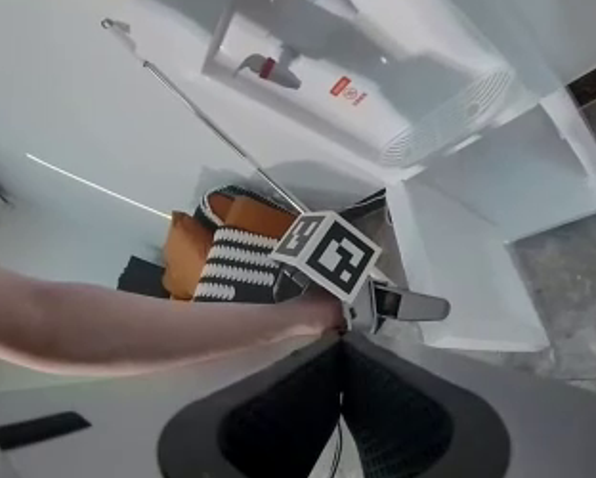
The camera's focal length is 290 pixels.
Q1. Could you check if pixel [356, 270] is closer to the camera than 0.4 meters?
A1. Yes

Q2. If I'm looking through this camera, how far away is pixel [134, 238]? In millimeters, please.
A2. 2589 millimeters, roughly.

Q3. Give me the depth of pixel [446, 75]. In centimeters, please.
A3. That's 27.8 centimeters.

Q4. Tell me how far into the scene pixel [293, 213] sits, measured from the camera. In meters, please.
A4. Roughly 1.237 meters from the viewpoint.

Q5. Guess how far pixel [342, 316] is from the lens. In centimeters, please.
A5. Pixel [342, 316] sits about 28.5 centimeters away.

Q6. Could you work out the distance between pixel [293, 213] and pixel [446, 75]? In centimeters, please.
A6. Somewhere around 98.2 centimeters.

